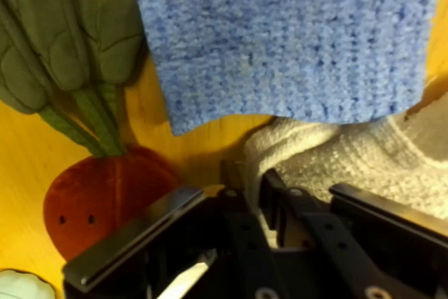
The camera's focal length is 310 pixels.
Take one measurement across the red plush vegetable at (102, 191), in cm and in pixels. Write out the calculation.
Physical size ≈ 7.1 cm
Endpoints: (46, 229), (158, 155)
Size in the image = √((158 - 46)² + (229 - 155)²) = 134 px
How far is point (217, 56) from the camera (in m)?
0.130
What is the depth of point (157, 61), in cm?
12.7
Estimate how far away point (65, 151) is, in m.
0.189
